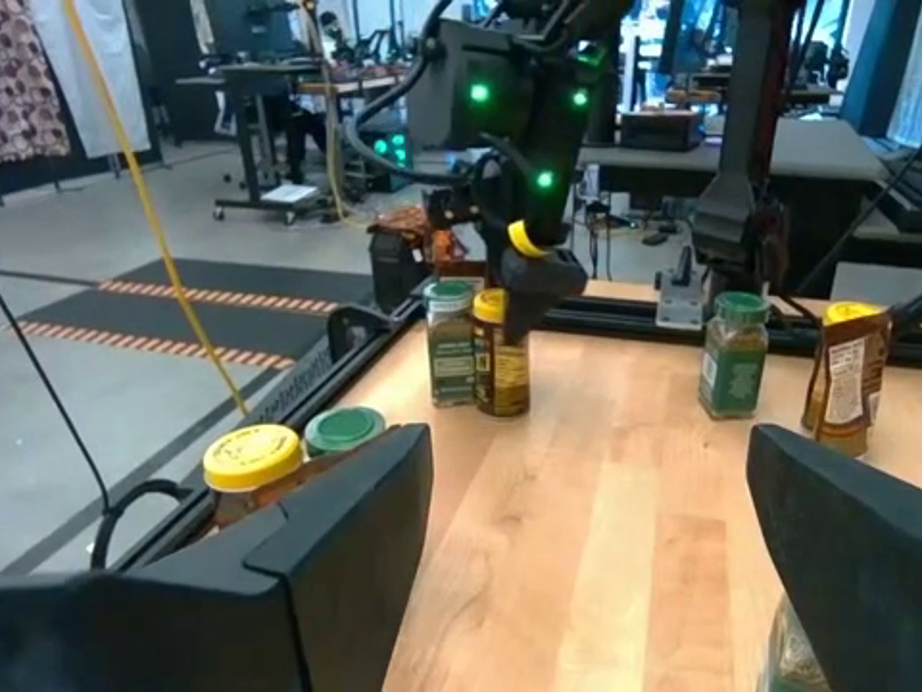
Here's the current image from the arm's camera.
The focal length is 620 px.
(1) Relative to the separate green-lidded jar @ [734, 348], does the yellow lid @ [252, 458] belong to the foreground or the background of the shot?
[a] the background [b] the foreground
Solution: b
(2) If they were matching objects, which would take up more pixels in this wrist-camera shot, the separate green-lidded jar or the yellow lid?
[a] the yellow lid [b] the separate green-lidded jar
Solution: a
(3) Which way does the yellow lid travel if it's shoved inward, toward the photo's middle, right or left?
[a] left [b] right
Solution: b
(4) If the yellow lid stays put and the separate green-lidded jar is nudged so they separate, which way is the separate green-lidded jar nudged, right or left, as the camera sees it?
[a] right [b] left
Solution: a
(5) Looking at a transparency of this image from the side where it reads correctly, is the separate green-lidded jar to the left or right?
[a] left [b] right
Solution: b
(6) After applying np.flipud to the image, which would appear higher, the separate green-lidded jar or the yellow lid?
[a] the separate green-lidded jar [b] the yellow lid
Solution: b
